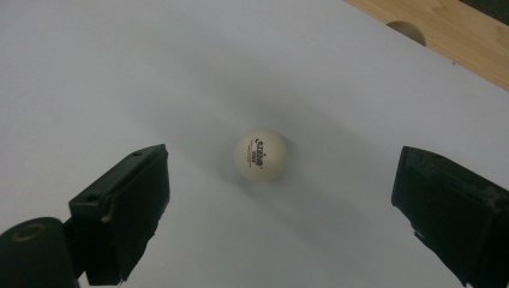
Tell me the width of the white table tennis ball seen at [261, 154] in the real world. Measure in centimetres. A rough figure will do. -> Around 4 centimetres, I'd say.
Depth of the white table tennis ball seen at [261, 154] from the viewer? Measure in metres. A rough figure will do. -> I'd estimate 0.18 metres.
